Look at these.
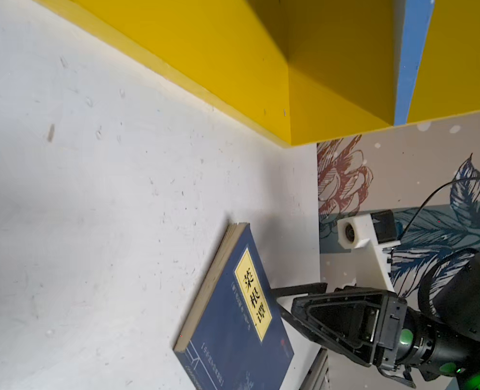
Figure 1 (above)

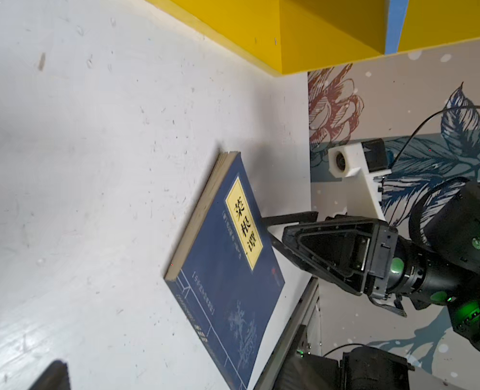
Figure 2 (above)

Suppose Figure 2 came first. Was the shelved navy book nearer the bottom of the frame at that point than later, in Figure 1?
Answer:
No.
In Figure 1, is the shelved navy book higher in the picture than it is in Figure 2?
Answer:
No.
